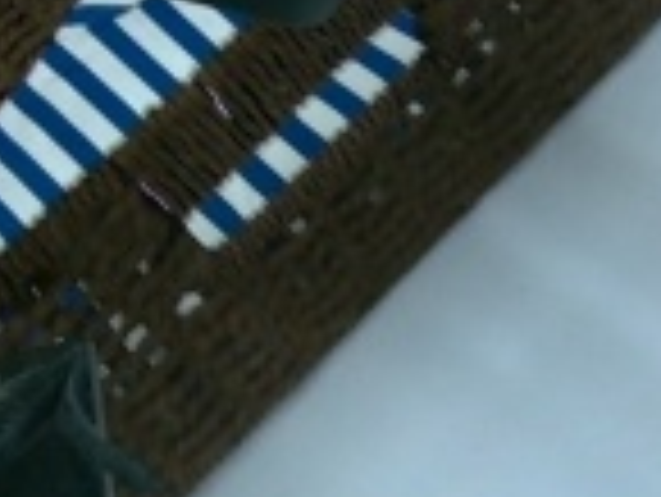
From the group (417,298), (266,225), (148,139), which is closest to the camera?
(148,139)

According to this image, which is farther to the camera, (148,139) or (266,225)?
(266,225)

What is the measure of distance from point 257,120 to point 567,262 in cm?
11.6

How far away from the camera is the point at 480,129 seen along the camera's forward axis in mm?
297

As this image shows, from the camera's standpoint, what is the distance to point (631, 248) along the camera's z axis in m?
0.299

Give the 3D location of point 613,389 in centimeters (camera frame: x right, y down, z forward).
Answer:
(8.3, 4.1, 28.0)

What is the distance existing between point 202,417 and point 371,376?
0.177ft

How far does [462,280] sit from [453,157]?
0.042 metres

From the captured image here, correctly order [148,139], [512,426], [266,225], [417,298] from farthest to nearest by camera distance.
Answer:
[417,298] → [512,426] → [266,225] → [148,139]

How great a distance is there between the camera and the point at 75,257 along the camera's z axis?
231 mm

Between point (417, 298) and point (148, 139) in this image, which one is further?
point (417, 298)

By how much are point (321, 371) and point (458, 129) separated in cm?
8.9

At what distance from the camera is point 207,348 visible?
0.276m

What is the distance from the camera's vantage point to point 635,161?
1.024 ft

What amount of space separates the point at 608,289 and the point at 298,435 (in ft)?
0.349

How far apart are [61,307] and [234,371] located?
2.63 inches

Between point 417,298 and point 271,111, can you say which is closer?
point 271,111

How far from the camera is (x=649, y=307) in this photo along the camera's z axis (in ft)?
0.943

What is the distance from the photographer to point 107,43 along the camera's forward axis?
0.371 m

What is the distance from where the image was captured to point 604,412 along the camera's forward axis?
27.8cm

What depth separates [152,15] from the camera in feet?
1.211

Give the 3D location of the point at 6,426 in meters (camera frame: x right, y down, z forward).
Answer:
(-0.023, 0.013, 0.075)

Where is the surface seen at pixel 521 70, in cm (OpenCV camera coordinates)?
(5.7, -5.3, 29.3)
